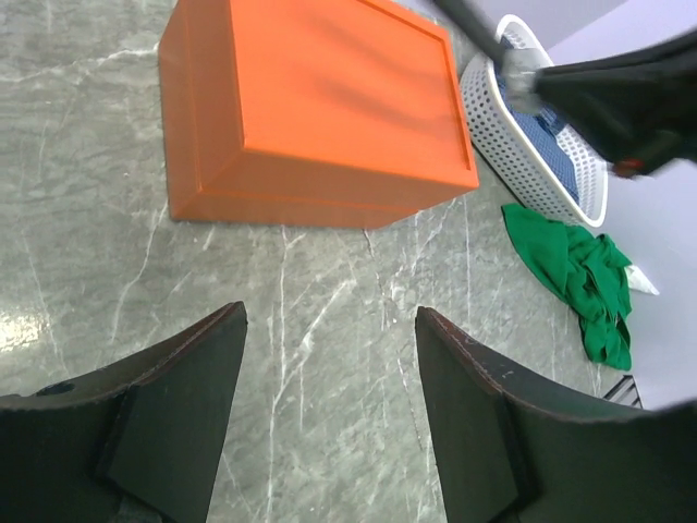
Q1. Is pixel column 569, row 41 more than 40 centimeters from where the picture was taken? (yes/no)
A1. Yes.

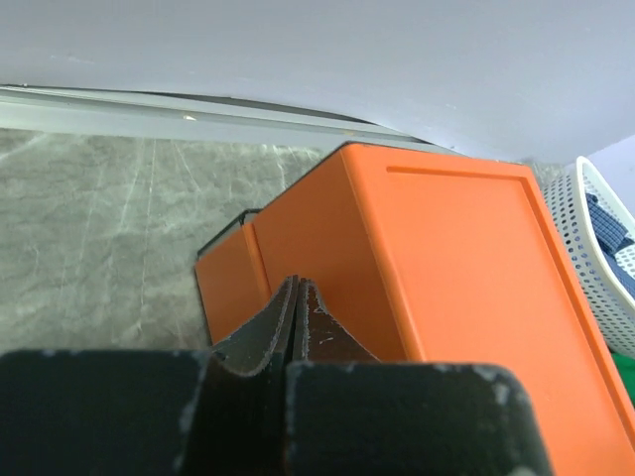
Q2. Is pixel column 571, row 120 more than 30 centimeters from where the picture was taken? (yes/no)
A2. Yes.

